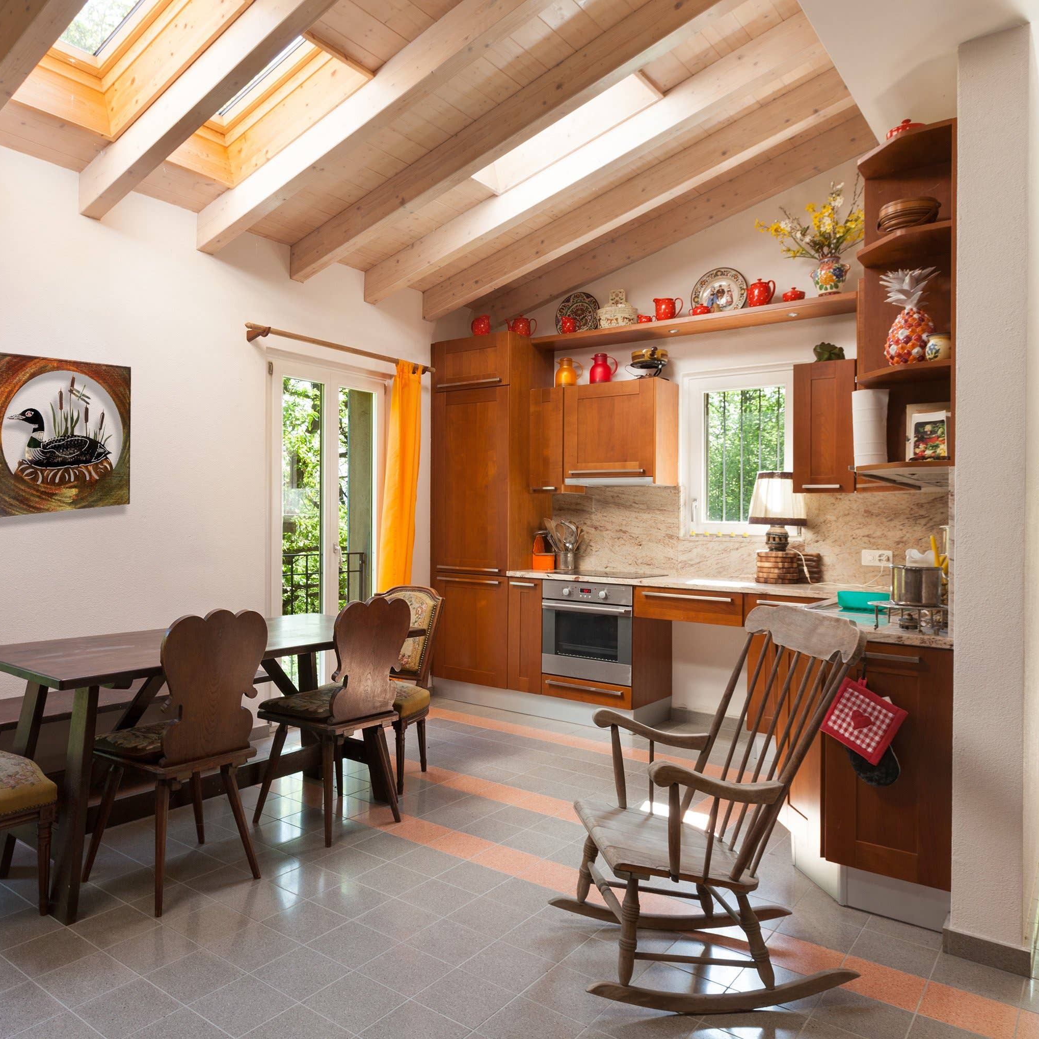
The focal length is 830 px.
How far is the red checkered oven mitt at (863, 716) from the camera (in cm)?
259.0
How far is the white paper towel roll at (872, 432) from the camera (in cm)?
293.6
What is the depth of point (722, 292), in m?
5.066
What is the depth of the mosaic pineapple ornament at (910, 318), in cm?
277.3
